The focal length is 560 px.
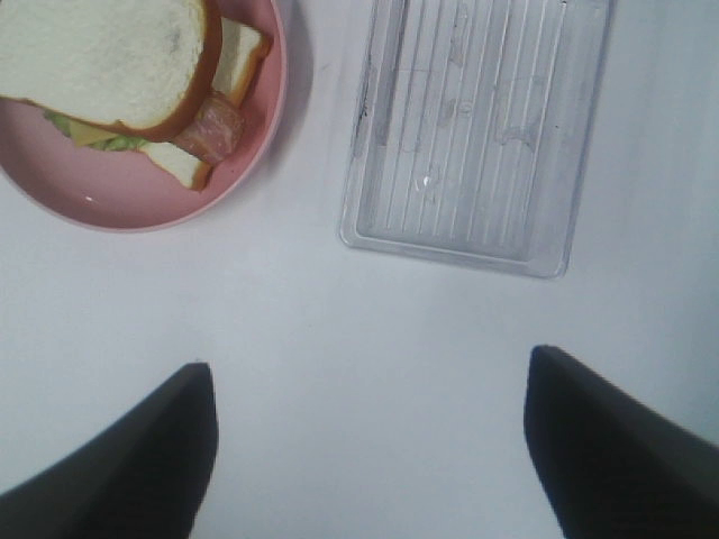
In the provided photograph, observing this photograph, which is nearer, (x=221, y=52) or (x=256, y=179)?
(x=221, y=52)

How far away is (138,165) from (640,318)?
1.092 ft

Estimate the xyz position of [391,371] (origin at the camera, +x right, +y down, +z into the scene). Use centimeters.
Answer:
(2.0, 8.0, 36.6)

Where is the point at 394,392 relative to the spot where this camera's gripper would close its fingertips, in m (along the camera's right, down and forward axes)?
(0.022, 0.062, 0.246)

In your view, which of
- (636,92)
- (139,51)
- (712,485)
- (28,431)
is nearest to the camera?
(712,485)

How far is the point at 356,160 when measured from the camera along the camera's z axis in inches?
14.26

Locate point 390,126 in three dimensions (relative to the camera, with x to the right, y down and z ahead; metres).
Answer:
(0.019, -0.078, 0.358)

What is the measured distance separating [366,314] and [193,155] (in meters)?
0.148

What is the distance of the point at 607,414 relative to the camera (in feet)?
0.293

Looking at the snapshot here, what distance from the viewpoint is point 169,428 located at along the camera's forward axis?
94 millimetres

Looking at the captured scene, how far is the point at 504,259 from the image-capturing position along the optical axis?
35.8cm

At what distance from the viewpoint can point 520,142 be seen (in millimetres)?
353

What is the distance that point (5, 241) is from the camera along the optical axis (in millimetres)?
382

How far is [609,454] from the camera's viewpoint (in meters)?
0.085

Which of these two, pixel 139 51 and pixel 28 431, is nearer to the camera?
pixel 139 51

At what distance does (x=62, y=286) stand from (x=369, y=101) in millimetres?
238

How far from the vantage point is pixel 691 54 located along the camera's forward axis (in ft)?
1.124

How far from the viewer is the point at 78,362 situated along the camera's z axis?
381 millimetres

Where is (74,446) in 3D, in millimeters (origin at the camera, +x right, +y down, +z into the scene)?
(-194, 134, 385)

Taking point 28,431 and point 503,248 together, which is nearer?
point 503,248

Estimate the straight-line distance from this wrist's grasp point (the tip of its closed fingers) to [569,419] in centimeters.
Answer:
4.2

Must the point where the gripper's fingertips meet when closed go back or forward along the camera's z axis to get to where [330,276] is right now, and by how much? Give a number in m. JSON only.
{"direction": "forward", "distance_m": 0.246}

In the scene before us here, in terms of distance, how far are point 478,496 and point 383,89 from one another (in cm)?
26.9

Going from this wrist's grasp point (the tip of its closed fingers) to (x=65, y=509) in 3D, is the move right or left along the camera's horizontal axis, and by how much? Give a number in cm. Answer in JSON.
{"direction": "left", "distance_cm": 3.5}

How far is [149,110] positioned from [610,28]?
0.909 feet

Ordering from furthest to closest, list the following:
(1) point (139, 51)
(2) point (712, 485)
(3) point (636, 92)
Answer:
(3) point (636, 92) > (1) point (139, 51) > (2) point (712, 485)

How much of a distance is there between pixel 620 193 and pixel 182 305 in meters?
0.289
